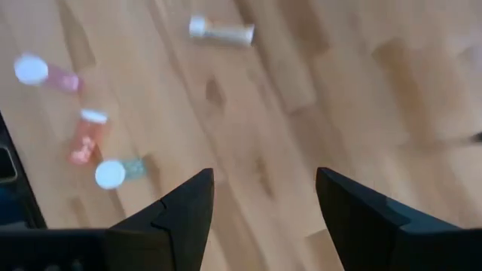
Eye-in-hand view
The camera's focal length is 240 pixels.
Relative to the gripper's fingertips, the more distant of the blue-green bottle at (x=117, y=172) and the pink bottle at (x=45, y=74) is the pink bottle.
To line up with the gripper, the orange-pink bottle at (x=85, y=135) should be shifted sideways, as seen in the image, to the right.
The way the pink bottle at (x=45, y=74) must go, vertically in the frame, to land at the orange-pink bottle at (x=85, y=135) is down.
